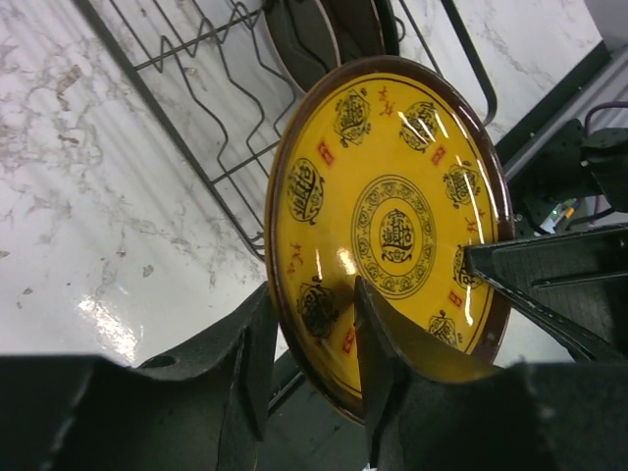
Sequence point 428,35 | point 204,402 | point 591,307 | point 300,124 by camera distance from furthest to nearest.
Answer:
point 428,35, point 591,307, point 300,124, point 204,402

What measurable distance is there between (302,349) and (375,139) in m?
0.092

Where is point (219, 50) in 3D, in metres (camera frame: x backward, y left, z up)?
(-0.351, 0.092, 0.172)

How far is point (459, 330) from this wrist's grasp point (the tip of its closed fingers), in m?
0.086

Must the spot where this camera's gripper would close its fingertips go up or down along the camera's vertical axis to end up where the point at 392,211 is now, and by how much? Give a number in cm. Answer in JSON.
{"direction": "up", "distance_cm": 3.0}

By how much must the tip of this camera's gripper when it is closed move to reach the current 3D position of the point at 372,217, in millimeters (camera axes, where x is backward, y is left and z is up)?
(-13, -24, 27)

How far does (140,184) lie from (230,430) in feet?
0.994

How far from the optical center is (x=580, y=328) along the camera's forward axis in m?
0.183

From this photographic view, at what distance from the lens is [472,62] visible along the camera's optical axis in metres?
0.329

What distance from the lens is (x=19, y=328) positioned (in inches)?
11.40

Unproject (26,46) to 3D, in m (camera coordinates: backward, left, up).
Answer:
(-0.297, 0.229, 0.149)

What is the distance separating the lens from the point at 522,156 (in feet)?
1.599

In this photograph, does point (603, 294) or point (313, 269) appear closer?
point (313, 269)

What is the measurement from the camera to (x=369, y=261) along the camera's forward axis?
0.159m

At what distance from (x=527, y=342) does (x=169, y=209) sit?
1.489 ft

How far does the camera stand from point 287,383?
1.222 ft

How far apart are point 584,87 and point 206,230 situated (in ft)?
1.884

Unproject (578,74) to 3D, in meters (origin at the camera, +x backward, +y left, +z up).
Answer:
(-0.551, -0.375, 0.236)

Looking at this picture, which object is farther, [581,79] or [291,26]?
[581,79]

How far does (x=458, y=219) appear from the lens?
0.639ft

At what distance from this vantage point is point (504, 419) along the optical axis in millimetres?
33

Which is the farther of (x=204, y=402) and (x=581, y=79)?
(x=581, y=79)

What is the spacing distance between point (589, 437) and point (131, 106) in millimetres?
368

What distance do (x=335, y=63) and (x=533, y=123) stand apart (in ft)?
1.189

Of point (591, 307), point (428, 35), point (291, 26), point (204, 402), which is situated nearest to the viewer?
point (204, 402)

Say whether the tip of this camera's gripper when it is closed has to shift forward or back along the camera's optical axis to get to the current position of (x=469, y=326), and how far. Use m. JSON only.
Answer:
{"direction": "forward", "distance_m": 0.043}

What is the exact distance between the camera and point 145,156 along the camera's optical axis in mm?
327
